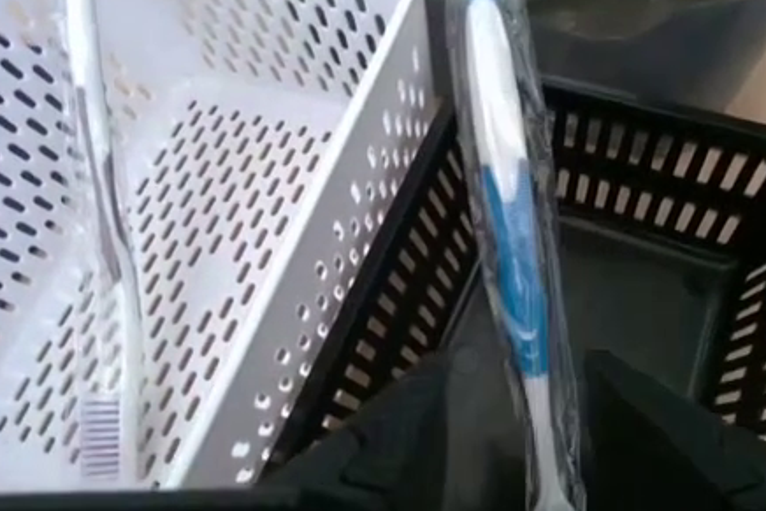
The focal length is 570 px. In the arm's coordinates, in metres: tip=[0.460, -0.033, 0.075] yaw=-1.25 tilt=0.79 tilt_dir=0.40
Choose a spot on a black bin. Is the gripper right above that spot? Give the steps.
Black bin: pixel (693, 283)
Spot straight below the gripper: (511, 433)
Offset right in the image ≈ 0.062 m
Offset up in the image ≈ 0.047 m
Image right, in the arm's axes = (cos(yaw), sin(yaw)) = (cos(-1.25), sin(-1.25)) = (0.315, -0.949)
Image up, in the arm's axes = (-sin(yaw), cos(yaw)) = (0.949, 0.315)
Move = offset right × image right + offset up × image up = 0.062 × (0.315, -0.949) + 0.047 × (0.949, 0.315) = (0.064, -0.044) m
Goal = tip + move = (0.460, -0.033) + (0.064, -0.044) = (0.524, -0.077) m
Length of the move = √(0.064² + (-0.044)²) = 0.078 m
Lined up (within 0.02 m)? 0.078 ≥ 0.02, so no
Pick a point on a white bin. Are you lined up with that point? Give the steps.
White bin: pixel (245, 158)
Spot straight below the gripper: (511, 433)
Offset right in the image ≈ -0.102 m
Offset up in the image ≈ 0.108 m
Image right, in the arm's axes = (cos(yaw), sin(yaw)) = (cos(-1.25), sin(-1.25)) = (0.315, -0.949)
Image up, in the arm's axes = (-sin(yaw), cos(yaw)) = (0.949, 0.315)
Move = offset right × image right + offset up × image up = -0.102 × (0.315, -0.949) + 0.108 × (0.949, 0.315) = (0.070, 0.131) m
Goal = tip + move = (0.460, -0.033) + (0.070, 0.131) = (0.530, 0.098) m
Length of the move = √(0.070² + 0.131²) = 0.149 m
Lined up (within 0.02 m)? 0.149 ≥ 0.02, so no
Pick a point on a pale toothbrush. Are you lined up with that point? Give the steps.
Pale toothbrush: pixel (108, 216)
Spot straight below the gripper: (511, 433)
Offset right in the image ≈ -0.122 m
Offset up in the image ≈ 0.061 m
Image right, in the arm's axes = (cos(yaw), sin(yaw)) = (cos(-1.25), sin(-1.25)) = (0.315, -0.949)
Image up, in the arm's axes = (-sin(yaw), cos(yaw)) = (0.949, 0.315)
Move = offset right × image right + offset up × image up = -0.122 × (0.315, -0.949) + 0.061 × (0.949, 0.315) = (0.019, 0.135) m
Goal = tip + move = (0.460, -0.033) + (0.019, 0.135) = (0.479, 0.102) m
Length of the move = √(0.019² + 0.135²) = 0.136 m
Lined up (within 0.02 m)? 0.136 ≥ 0.02, so no
